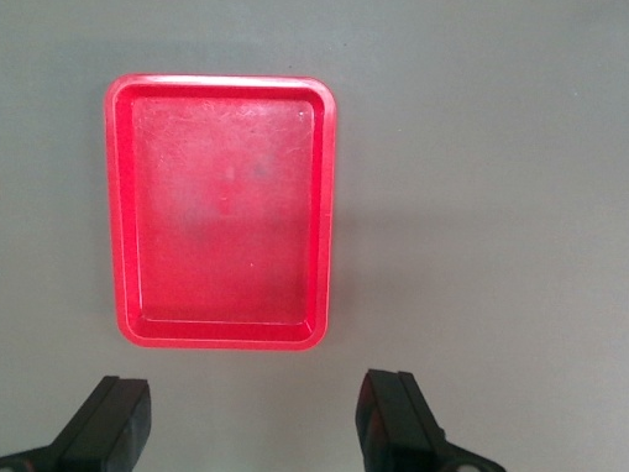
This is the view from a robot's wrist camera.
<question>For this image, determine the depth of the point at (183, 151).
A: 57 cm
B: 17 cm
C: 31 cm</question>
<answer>A</answer>
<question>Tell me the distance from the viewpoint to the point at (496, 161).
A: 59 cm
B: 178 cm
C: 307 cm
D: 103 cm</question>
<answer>A</answer>
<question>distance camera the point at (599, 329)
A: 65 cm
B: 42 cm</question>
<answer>A</answer>
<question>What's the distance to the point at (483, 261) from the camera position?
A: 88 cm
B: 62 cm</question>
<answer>B</answer>
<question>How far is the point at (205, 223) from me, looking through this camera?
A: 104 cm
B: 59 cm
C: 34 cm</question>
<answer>B</answer>
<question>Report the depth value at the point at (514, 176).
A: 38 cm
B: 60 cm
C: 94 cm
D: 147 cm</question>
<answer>B</answer>
